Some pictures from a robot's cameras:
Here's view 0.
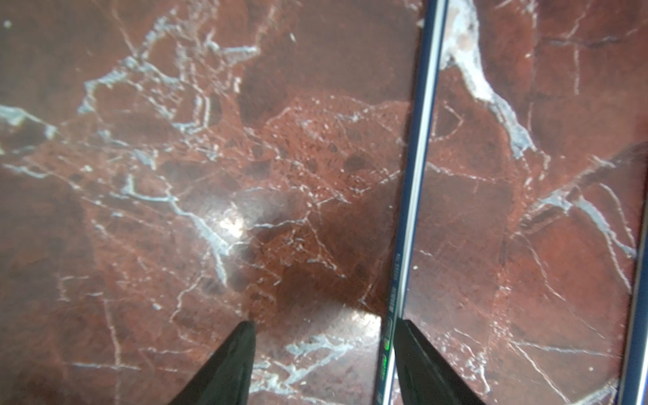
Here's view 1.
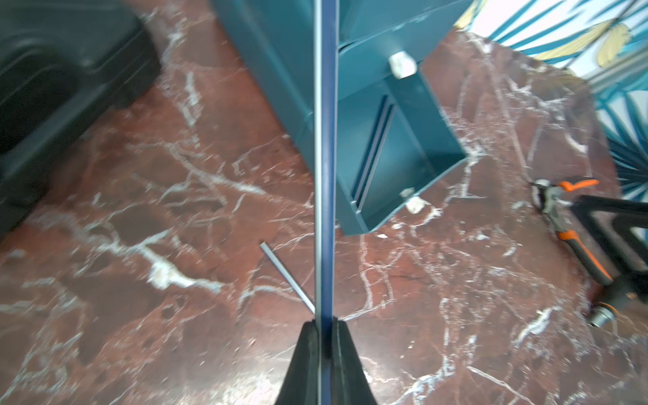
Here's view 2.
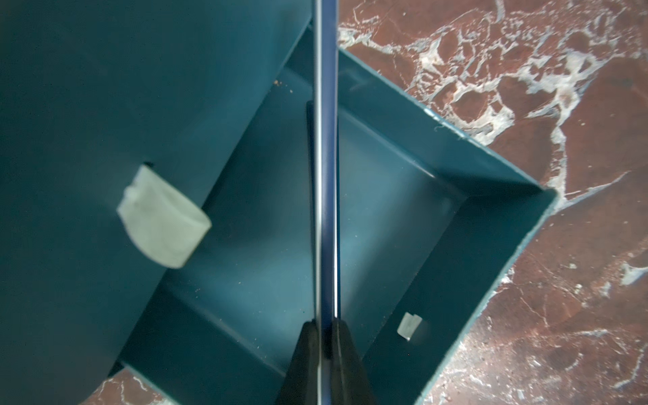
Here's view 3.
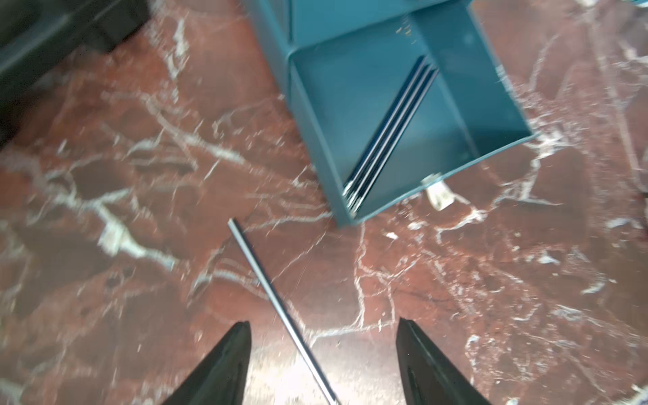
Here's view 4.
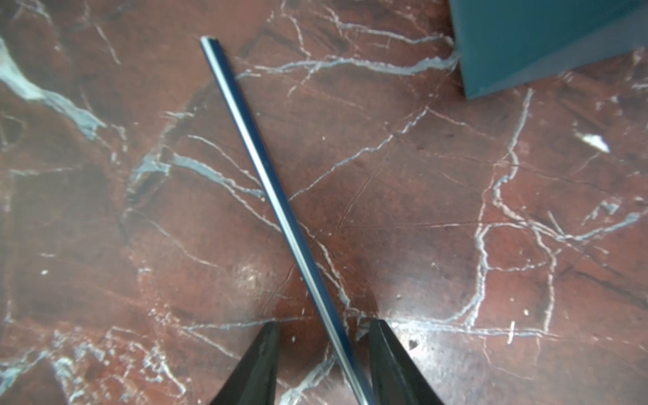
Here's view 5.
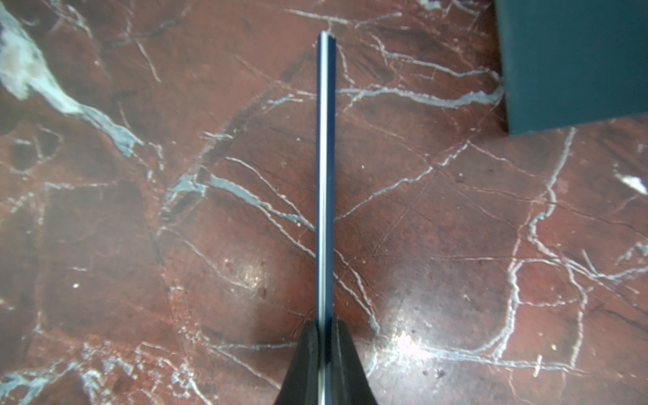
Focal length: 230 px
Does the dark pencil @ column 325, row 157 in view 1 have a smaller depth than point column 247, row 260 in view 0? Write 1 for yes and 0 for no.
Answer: 1
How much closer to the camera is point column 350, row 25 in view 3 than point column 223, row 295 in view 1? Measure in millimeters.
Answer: 69
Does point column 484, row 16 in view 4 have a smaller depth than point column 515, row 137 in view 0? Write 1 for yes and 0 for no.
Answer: 1
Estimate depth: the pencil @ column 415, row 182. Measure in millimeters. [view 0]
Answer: 89
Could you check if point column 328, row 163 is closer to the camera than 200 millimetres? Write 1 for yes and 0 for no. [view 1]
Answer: 1
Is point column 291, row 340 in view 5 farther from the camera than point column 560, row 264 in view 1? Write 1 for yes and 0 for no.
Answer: 0
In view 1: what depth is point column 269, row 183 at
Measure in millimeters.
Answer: 273
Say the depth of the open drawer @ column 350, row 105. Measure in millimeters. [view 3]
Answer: 243
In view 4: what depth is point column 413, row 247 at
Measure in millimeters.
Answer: 95
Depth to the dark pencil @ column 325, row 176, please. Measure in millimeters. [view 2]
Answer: 71
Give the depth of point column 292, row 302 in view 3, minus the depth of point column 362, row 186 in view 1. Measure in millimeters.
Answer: -102
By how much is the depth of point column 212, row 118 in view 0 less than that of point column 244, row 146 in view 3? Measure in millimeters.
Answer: 141
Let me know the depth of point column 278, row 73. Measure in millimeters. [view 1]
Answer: 227
